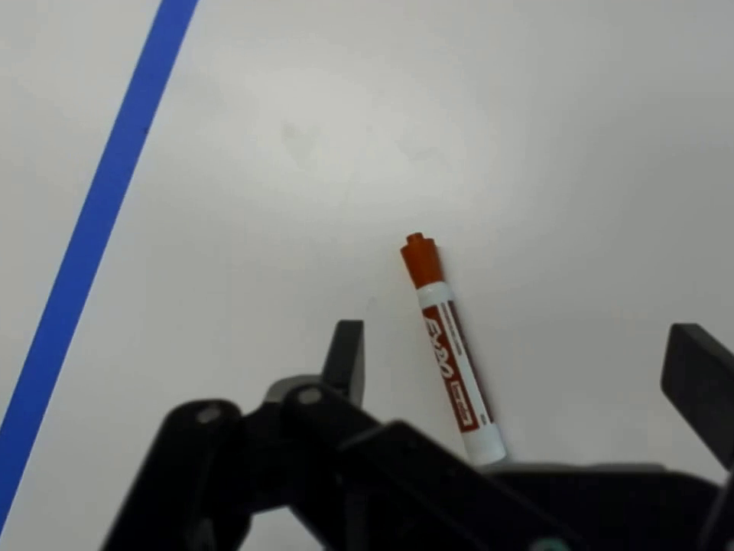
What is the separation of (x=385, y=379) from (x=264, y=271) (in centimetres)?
9.0

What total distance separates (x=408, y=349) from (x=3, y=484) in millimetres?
249

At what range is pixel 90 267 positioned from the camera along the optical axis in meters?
0.340

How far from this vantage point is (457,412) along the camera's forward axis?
0.275m

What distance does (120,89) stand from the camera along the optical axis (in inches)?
13.72

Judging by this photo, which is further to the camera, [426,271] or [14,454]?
[14,454]

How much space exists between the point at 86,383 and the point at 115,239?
8.4 centimetres

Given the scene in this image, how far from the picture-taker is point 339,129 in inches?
12.39

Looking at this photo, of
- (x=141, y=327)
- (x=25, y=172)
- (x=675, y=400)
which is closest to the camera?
(x=675, y=400)

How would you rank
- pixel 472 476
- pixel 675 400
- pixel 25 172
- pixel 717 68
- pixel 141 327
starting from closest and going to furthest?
pixel 472 476, pixel 675 400, pixel 717 68, pixel 141 327, pixel 25 172

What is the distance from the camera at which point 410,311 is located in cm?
29.6

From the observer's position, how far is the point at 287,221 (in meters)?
0.316

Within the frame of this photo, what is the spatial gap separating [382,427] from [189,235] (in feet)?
0.846

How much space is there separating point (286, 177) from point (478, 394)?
0.518 feet

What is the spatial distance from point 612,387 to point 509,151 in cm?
13.1

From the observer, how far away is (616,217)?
277 millimetres

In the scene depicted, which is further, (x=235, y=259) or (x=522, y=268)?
(x=235, y=259)

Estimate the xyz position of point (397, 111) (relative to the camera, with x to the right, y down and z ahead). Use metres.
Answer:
(0.017, -0.090, 0.308)

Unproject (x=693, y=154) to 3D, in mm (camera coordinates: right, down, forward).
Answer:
(164, -61, 272)

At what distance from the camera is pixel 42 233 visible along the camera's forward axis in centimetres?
35.0

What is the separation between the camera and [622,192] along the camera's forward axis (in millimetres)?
277

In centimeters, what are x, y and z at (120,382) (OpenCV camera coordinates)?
(-13.9, 6.1, 32.9)

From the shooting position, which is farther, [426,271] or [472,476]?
[426,271]
